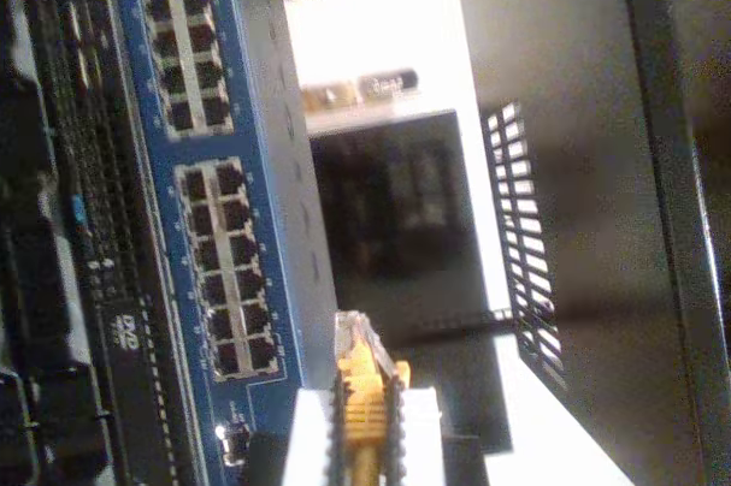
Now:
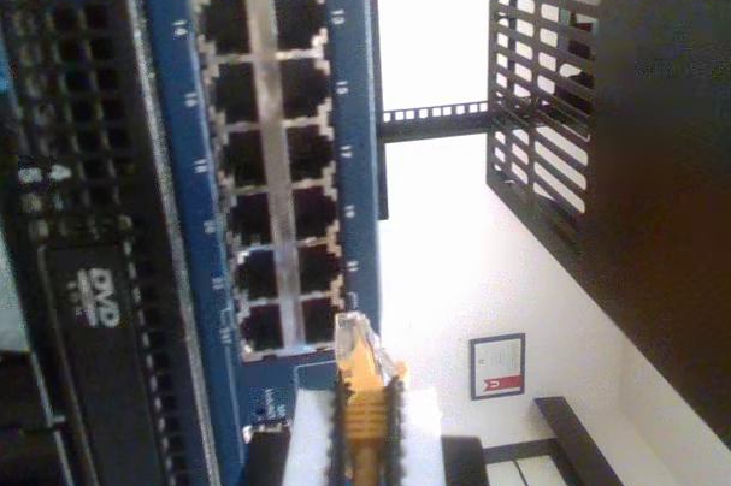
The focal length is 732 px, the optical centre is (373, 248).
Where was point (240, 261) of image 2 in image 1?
[209, 316]
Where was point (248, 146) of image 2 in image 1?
[209, 247]
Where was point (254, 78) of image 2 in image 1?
[210, 211]
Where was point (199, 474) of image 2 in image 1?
[186, 452]
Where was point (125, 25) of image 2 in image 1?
[141, 187]
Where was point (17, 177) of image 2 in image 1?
[87, 265]
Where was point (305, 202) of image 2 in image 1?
[244, 278]
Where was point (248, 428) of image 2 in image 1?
[221, 430]
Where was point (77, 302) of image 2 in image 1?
[116, 335]
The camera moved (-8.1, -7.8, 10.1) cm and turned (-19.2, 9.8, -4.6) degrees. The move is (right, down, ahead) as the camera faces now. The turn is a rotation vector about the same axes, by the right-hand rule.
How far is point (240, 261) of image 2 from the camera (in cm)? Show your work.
In image 1: (209, 316)
Lens distortion: small
With the camera's turn undone = (209, 316) rotated by (19.2, -9.8, 4.6) degrees = (68, 43)
Shift in y = 43 - 261 = -218 px
Pixels from centre = 43 - 248 = -205 px
Depth = (focal length · move down - pixels from centre · move ahead) / shift = (732 · (-7.8) - (-205) · 10.1) / (-218) = (-5709.6 - (-2070.5)) / (-218) = -3639.1 / (-218) = 16.7 cm
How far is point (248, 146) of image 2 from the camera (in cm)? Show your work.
In image 1: (209, 247)
Lens distortion: small
With the camera's turn undone = (209, 247) rotated by (19.2, -9.8, 4.6) degrees = (66, -37)
Shift in y = -37 - 146 = -183 px
Pixels from centre = -37 - 248 = -285 px
Depth = (focal length · move down - pixels from centre · move ahead) / shift = (732 · (-7.8) - (-285) · 10.1) / (-183) = (-5709.6 - (-2878.5)) / (-183) = -2831.1 / (-183) = 15.5 cm
